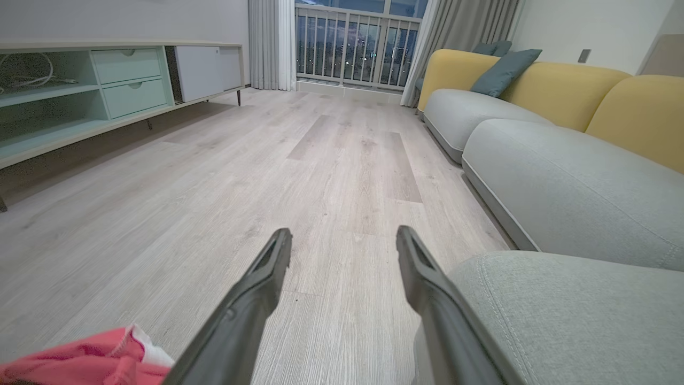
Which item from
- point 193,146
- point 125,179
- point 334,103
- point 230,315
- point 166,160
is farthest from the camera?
point 334,103

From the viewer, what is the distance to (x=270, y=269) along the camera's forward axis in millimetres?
98

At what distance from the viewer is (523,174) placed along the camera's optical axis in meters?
0.974

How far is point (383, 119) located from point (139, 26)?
81.94 inches

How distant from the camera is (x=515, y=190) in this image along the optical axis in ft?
3.293

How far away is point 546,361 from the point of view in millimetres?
245

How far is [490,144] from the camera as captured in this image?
4.133ft

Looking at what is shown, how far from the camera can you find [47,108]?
1246 mm

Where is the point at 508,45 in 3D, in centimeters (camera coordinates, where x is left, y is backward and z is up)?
(-184.8, -288.0, 162.6)

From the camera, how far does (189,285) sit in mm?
711

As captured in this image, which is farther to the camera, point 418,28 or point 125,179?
point 418,28

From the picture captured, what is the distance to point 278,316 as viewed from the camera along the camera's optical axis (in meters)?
0.659

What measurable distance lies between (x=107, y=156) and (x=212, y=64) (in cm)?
100.3

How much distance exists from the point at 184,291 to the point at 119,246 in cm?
31.1

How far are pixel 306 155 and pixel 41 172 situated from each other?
1.247 meters

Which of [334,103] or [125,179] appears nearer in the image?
[125,179]

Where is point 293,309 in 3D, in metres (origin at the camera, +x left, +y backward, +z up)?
(0.123, -0.683, -0.301)

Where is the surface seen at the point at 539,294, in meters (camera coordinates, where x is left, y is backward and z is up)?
(-0.238, -0.314, -0.122)

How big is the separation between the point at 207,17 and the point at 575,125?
3.019 m

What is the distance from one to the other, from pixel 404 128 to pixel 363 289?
2.018 m

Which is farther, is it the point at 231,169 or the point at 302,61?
the point at 302,61

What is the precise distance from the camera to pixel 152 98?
1463 millimetres

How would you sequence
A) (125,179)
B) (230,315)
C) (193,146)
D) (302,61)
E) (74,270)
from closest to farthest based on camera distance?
(230,315)
(74,270)
(125,179)
(193,146)
(302,61)
